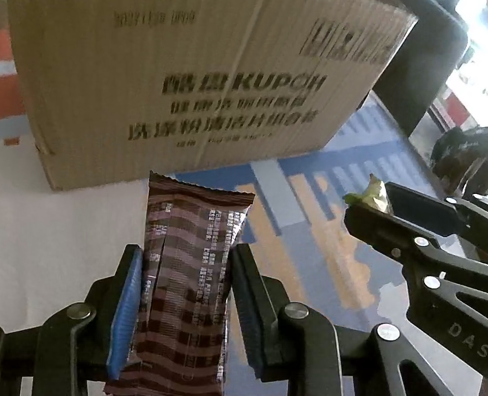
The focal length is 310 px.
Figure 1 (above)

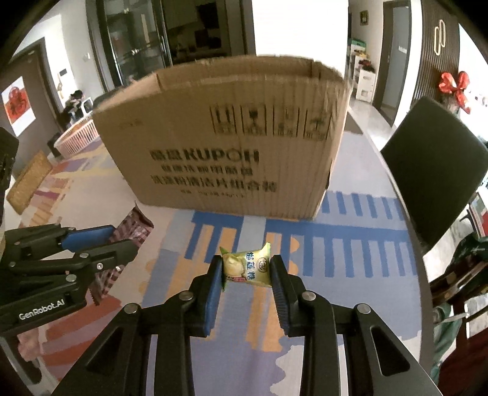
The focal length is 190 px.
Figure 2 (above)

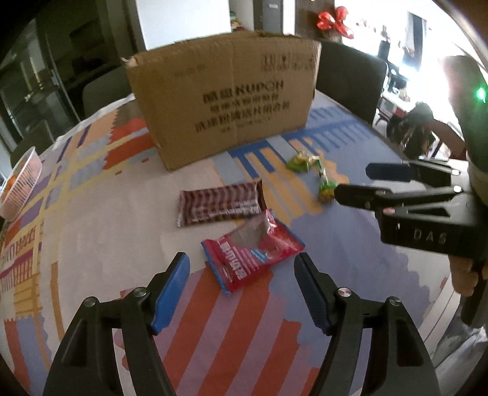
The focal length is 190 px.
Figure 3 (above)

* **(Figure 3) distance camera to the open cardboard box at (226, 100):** 186 mm
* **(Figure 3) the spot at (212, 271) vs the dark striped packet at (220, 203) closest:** the spot at (212, 271)
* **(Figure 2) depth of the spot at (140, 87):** 181 mm
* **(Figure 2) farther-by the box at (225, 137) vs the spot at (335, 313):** 63 mm
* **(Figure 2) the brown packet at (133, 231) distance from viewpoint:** 140 mm
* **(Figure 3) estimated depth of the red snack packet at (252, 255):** 158 mm
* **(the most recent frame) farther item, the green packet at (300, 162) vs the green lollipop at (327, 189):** the green packet
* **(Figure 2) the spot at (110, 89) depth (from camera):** 1246 mm
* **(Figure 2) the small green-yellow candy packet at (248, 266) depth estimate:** 111 mm
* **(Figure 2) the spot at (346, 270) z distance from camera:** 164 mm
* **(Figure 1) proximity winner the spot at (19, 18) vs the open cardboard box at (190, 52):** the spot at (19, 18)
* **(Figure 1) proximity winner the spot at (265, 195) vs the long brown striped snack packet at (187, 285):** the long brown striped snack packet at (187, 285)
